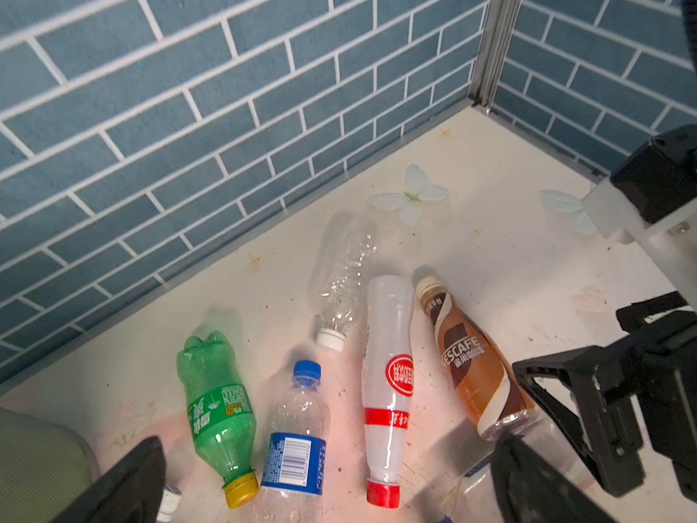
Query: Camera's view: is rightward or leftward the way to push the green bottle located at (218, 405) so it ends up touching the white red-capped bottle located at (389, 395)?
Result: Rightward
Query: If the white red-capped bottle located at (389, 395) and the green bottle located at (218, 405) traded places in a tray, with the green bottle located at (218, 405) moving to where the white red-capped bottle located at (389, 395) is, which way in the image would the green bottle located at (218, 405) move, right or left?
Result: Right
